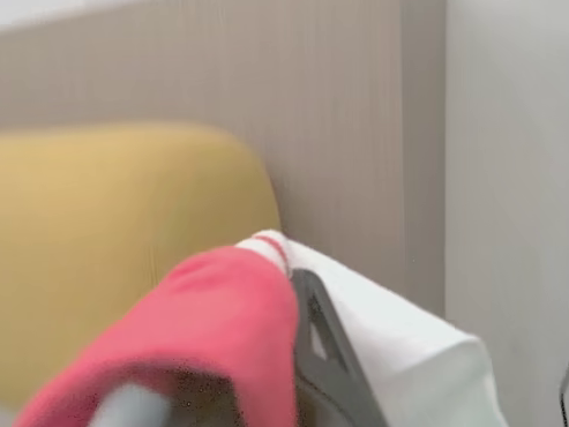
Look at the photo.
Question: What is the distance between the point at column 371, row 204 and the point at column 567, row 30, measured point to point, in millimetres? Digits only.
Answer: 500

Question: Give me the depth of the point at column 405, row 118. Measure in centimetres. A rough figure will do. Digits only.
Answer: 77

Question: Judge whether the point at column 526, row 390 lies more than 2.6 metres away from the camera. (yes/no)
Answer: No

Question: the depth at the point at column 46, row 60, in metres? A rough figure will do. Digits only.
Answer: 1.01

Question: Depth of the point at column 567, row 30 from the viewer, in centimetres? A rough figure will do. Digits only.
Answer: 97

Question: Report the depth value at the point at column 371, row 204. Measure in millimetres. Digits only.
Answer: 779

